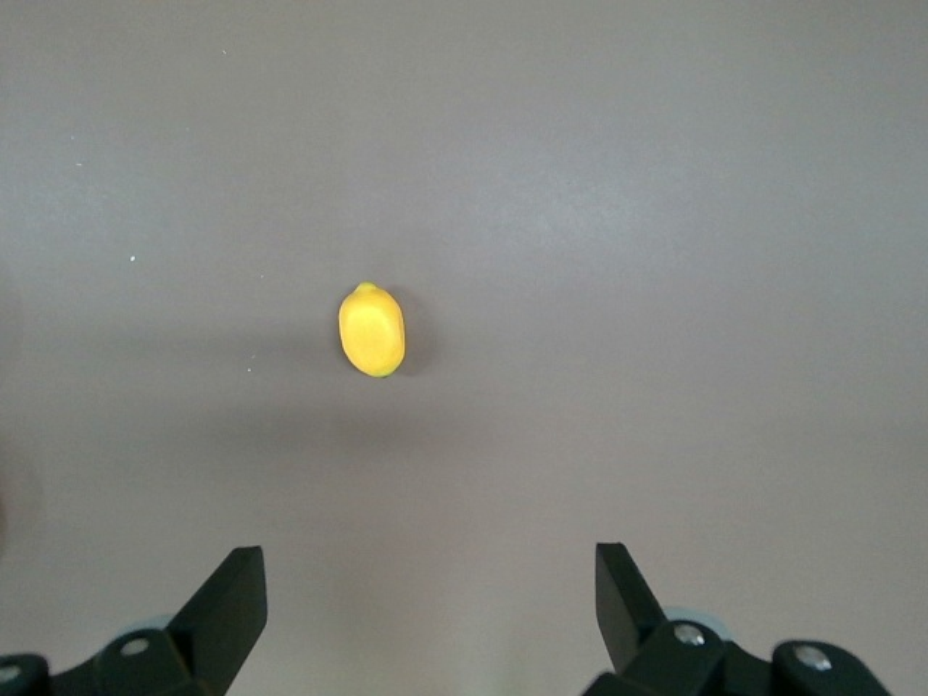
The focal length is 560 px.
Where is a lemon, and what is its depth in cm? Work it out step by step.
Location: (371, 329)
Edge pixels: (371, 283), (371, 376)
Size in the image = 376 - 283 = 93 px
True size ≈ 8.8 cm
Distance = focal length * true size / size in the image = 560 * 8.8 / 93 = 53.0 cm
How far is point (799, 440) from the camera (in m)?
0.583
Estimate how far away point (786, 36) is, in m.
0.520
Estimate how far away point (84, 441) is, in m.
0.592
